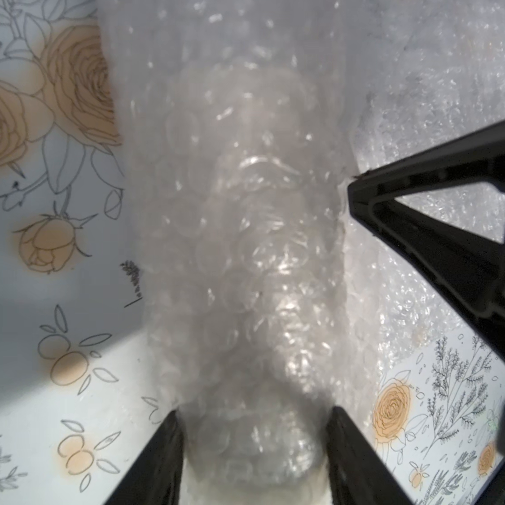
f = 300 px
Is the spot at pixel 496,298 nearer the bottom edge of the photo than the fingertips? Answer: no
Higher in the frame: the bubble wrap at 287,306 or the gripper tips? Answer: the bubble wrap at 287,306
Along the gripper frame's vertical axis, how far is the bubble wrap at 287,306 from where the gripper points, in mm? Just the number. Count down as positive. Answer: -34
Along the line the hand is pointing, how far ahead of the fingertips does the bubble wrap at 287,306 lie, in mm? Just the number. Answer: 10
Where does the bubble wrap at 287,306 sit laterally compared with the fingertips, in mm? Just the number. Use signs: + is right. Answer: 11
